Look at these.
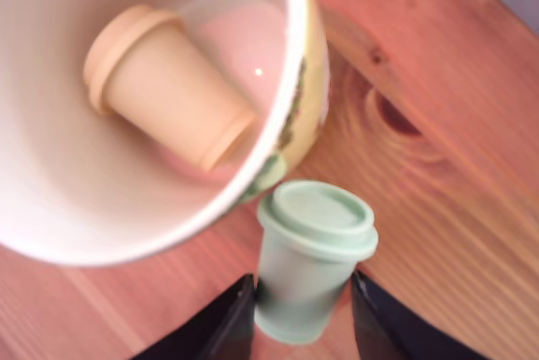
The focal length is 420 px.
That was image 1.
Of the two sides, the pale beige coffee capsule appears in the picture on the left.
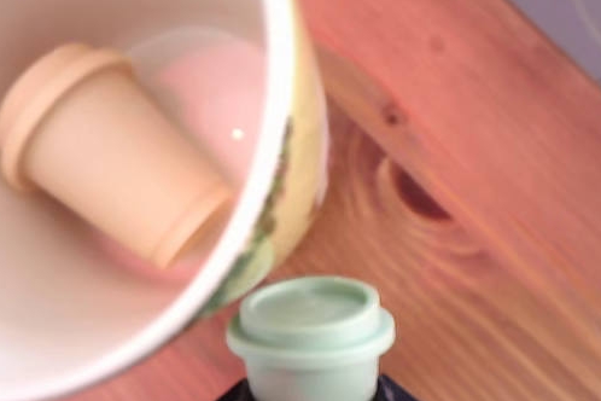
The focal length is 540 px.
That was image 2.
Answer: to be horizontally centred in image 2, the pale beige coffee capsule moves right.
